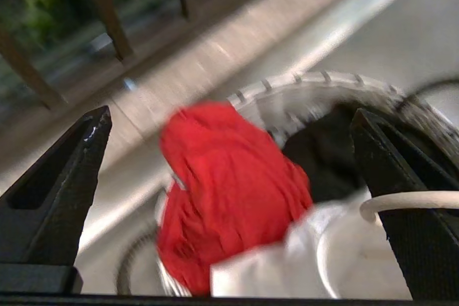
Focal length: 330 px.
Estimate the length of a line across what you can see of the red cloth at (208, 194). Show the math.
True size ~ 18.2 cm
Edge pixels: (157, 245), (269, 136)
Apparent size = sqrt((269 - 157)**2 + (245 - 136)**2) = 156 px
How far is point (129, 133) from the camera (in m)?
0.508
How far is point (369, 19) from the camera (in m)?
0.841
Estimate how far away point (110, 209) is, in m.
0.602
